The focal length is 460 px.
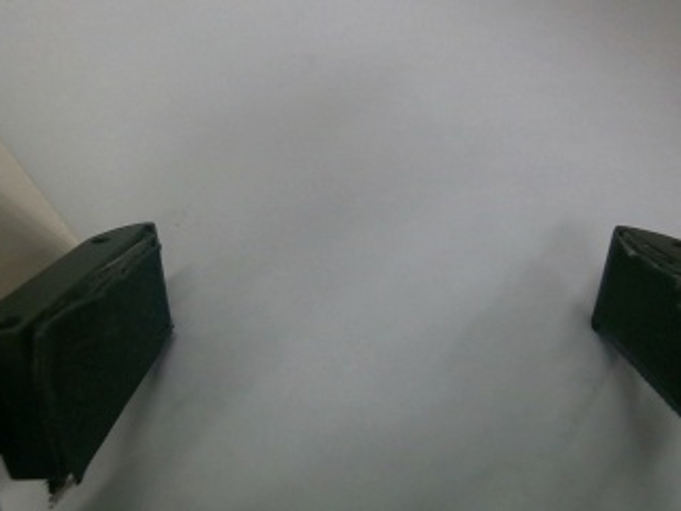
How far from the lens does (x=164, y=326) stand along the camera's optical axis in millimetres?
96

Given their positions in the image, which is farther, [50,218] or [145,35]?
[145,35]

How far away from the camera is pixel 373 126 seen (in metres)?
0.120

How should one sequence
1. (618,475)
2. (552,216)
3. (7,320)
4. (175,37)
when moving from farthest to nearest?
(175,37), (552,216), (618,475), (7,320)

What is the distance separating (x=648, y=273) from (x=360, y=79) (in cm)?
8.6

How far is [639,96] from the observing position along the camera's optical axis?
0.126 m

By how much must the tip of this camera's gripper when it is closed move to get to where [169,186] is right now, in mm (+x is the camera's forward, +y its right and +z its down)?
(1, -54, -19)

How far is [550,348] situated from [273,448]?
6.1cm

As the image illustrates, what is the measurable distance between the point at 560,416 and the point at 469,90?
85 millimetres

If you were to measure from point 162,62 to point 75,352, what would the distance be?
0.312 ft

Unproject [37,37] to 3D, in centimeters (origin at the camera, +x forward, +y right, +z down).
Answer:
(13.2, -8.6, -6.2)

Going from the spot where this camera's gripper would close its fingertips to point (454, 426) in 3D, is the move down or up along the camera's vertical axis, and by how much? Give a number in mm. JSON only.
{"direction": "down", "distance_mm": 32}

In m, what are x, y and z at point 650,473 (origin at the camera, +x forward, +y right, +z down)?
(0.086, 0.059, 0.041)

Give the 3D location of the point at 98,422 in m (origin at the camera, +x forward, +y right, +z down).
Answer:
(0.067, -0.035, 0.024)

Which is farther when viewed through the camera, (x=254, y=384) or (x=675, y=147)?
(x=675, y=147)

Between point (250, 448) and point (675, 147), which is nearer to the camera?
point (250, 448)

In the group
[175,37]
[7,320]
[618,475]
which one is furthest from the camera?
[175,37]

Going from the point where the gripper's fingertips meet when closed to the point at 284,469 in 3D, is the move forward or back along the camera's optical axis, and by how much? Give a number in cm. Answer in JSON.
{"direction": "back", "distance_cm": 2.3}

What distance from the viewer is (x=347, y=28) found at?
13.4 centimetres

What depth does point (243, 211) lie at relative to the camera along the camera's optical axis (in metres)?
0.110

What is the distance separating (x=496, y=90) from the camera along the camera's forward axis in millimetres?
126

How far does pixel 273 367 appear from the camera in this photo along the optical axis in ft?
0.314

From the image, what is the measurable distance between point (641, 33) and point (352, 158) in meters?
0.099

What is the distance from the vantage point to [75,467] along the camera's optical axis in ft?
0.202

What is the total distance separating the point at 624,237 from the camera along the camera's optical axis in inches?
3.16

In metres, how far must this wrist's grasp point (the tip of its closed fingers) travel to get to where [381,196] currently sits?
0.016
